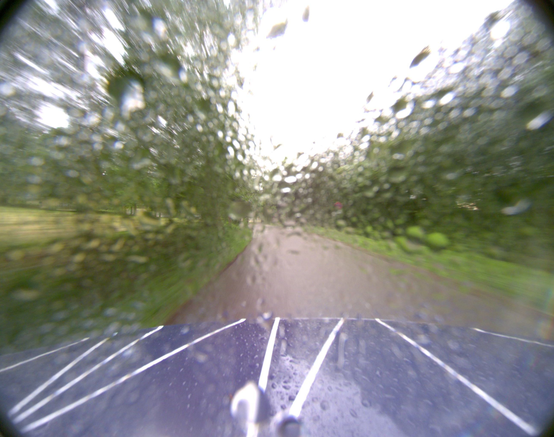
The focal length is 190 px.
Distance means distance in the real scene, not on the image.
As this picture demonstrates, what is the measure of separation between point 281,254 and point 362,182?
12454mm

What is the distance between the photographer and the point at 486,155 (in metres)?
11.2

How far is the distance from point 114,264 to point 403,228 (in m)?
20.1

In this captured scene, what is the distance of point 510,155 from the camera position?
355 inches

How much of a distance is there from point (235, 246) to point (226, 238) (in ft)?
6.63

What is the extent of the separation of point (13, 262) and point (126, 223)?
10.2ft

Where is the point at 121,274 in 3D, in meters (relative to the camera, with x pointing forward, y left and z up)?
(5.08, 4.10, -1.41)

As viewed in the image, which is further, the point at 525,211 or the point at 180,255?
the point at 525,211

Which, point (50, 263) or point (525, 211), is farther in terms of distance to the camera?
point (525, 211)

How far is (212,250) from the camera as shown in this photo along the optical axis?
33.2 ft

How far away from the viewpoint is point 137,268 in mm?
5710

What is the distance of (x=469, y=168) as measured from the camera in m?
9.89

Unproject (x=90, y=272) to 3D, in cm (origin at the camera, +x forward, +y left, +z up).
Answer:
(351, 338, -94)

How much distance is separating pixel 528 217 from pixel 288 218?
48.6m

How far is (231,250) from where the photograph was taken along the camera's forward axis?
9.74 meters

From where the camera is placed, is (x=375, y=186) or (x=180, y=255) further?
(x=375, y=186)

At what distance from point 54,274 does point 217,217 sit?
29.3 feet

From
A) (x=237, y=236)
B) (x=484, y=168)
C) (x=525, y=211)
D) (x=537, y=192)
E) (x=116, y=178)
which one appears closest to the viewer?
(x=537, y=192)

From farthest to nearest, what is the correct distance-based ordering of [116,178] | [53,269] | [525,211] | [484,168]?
[116,178]
[484,168]
[525,211]
[53,269]

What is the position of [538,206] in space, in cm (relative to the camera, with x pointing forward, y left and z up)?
(752, -1006, 56)

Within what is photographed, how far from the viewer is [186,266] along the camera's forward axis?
724 cm

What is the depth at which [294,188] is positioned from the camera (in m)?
28.6

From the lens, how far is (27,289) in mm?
3259
